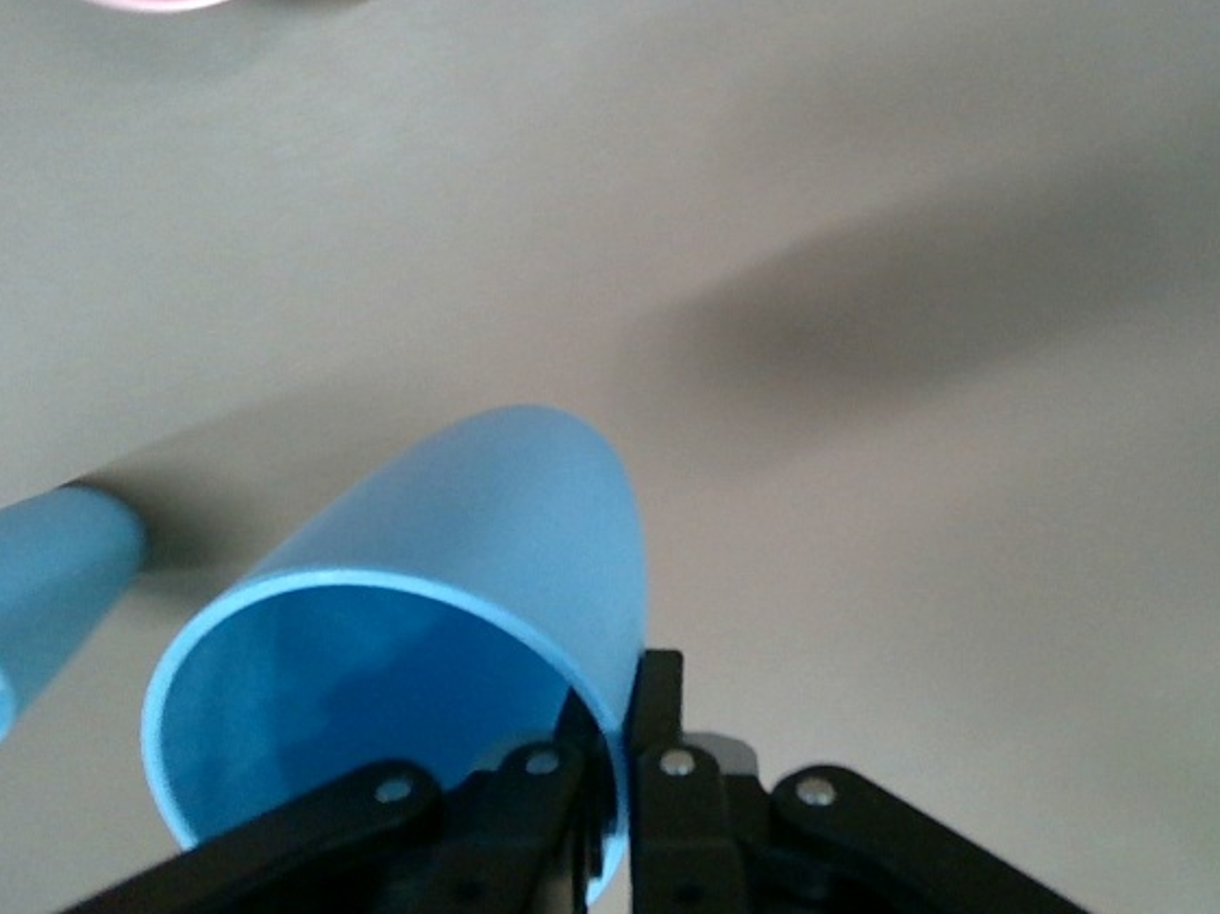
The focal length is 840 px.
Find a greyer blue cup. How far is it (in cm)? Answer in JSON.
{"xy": [427, 625], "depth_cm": 20.7}
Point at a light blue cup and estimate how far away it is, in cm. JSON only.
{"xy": [68, 545], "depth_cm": 36.6}
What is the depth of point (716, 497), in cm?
39.1
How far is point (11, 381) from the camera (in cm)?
37.8
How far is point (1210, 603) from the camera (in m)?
0.408
